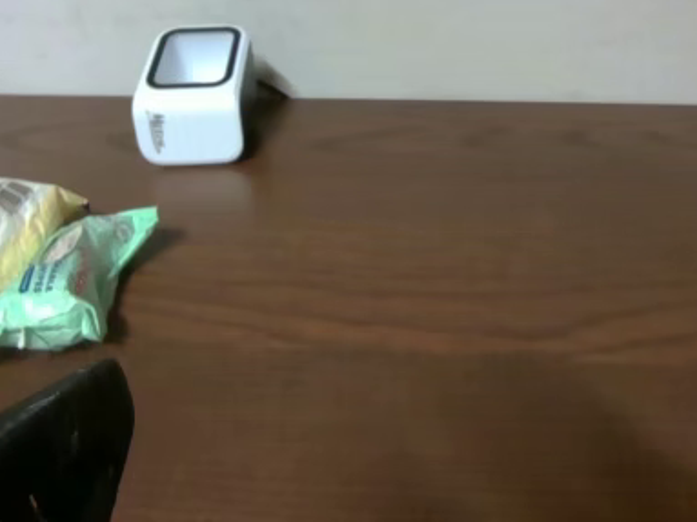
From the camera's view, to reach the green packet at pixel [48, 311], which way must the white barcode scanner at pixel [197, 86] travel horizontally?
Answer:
left
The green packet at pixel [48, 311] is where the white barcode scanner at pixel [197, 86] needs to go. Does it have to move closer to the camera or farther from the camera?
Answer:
closer
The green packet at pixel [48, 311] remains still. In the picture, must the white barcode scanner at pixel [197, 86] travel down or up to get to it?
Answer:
down
